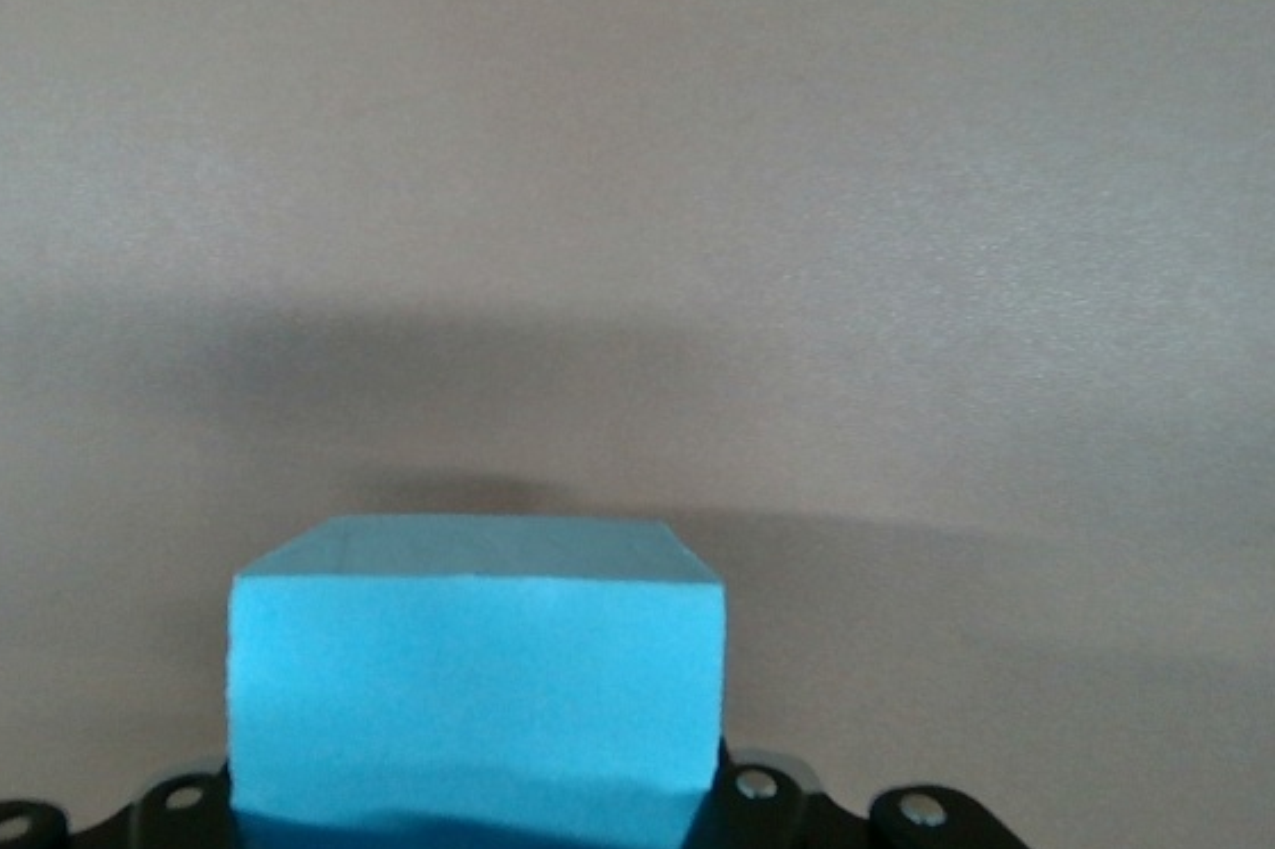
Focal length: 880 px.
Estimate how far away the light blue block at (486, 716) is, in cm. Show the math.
Real size: about 6.0 cm
Endpoints: (231, 716), (720, 716)
Size in the image = 720 - 231 = 489 px
Distance from the camera = focal length * real size / size in the image = 880 * 6.0 / 489 = 10.8 cm
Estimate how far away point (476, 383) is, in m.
0.225
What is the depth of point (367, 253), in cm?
22.7
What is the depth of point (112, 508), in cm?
24.1
